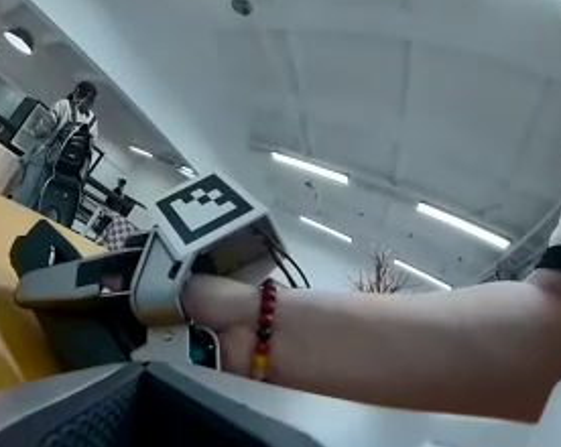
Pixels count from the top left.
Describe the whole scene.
A tilted indoor view shows a bare forearm reaching in from the right, with the hand in a gripper-like device carrying a black and white square marker. A yellowish surface is at the left, and a person stands in the background. Long bright lights run across the pale ceiling above.

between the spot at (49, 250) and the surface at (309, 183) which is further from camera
It's the surface at (309, 183).

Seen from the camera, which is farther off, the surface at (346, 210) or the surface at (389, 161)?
It would be the surface at (346, 210).

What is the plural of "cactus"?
Cacti or cactuses

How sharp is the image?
The image is rather soft and grainy, with background details blurred.

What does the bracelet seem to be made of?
Small round beads

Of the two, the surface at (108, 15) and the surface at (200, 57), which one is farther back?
I think the surface at (200, 57).

